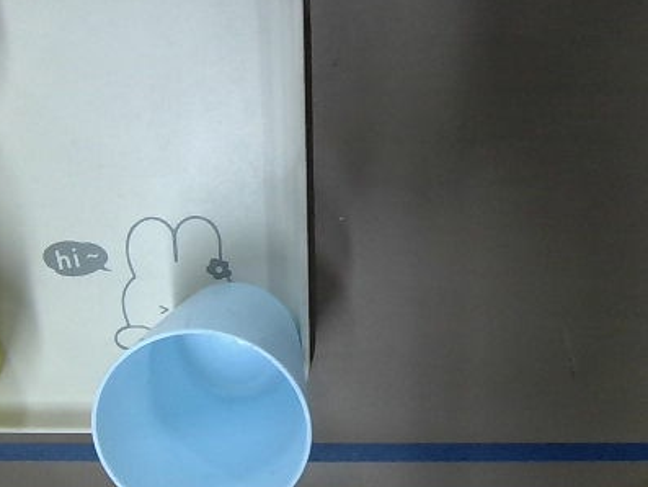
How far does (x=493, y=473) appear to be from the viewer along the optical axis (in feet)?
1.179

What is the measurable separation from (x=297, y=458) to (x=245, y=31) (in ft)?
0.551

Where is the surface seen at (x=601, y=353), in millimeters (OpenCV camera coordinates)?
(126, 50, 341)

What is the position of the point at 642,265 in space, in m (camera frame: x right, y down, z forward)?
(0.140, 0.010, 0.329)

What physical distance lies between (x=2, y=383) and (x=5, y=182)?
9.6cm

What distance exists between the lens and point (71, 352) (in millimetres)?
350

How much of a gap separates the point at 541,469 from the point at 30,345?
246mm

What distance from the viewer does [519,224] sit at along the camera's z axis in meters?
0.327

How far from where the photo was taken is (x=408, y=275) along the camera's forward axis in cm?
33.5

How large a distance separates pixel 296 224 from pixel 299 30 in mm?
81

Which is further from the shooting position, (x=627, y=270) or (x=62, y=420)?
(x=62, y=420)

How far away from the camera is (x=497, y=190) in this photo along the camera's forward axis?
1.060ft

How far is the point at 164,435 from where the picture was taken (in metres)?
0.300

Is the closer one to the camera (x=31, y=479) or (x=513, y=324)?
(x=513, y=324)

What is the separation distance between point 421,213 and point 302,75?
77mm

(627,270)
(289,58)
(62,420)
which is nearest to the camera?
(289,58)

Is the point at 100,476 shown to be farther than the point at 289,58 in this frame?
Yes

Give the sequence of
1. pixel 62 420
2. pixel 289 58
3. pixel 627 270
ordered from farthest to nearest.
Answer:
pixel 62 420, pixel 627 270, pixel 289 58

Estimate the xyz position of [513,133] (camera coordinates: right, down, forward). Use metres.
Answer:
(0.079, -0.046, 0.316)

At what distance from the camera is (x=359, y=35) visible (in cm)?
30.8

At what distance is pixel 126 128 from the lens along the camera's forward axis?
0.321 m

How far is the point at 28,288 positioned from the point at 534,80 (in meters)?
0.237

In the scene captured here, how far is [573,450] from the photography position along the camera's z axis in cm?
35.4
